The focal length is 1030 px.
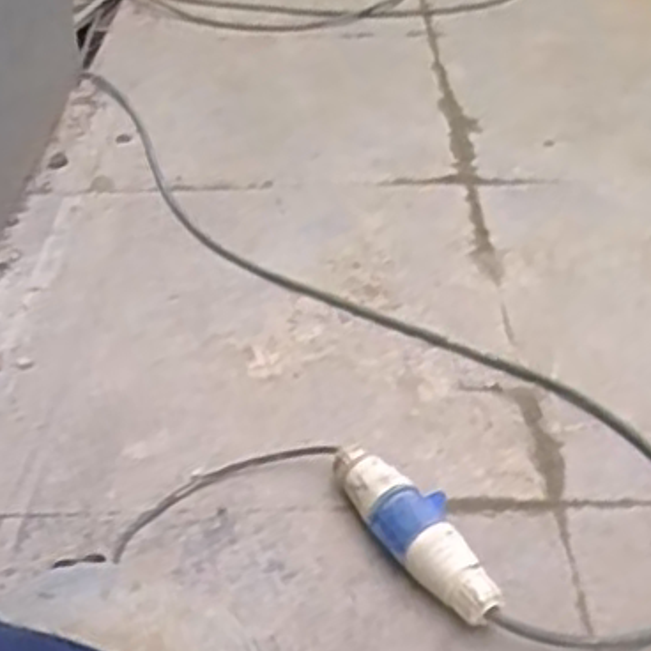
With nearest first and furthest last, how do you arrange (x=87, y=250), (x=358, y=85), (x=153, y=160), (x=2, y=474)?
1. (x=2, y=474)
2. (x=87, y=250)
3. (x=153, y=160)
4. (x=358, y=85)

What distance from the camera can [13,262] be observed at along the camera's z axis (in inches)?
49.65

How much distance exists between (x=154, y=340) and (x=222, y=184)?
0.384 m

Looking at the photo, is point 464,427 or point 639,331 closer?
point 464,427

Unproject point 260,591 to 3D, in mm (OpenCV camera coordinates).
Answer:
(-51, 212, 826)

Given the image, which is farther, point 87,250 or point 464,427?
point 87,250

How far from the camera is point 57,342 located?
3.678 ft

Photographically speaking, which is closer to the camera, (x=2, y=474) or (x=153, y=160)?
(x=2, y=474)

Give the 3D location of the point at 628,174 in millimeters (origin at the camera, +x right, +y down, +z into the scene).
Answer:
(422, -210, 1422)

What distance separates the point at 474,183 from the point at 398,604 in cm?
75.1

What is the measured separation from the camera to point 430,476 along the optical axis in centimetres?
93.2

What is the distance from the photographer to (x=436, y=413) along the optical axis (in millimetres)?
1002

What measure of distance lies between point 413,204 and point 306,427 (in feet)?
1.562

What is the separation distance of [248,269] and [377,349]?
23.1 centimetres

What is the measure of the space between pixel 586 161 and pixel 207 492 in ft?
2.646

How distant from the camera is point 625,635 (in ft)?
2.562

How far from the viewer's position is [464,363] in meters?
1.068

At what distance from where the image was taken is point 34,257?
1.273 meters

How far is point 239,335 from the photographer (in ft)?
3.691

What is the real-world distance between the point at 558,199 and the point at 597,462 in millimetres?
520

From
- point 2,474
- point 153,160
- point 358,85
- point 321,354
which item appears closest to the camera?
point 2,474

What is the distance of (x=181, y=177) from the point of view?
56.97 inches

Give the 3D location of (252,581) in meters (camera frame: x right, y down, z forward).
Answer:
(-0.059, 0.206, 0.834)
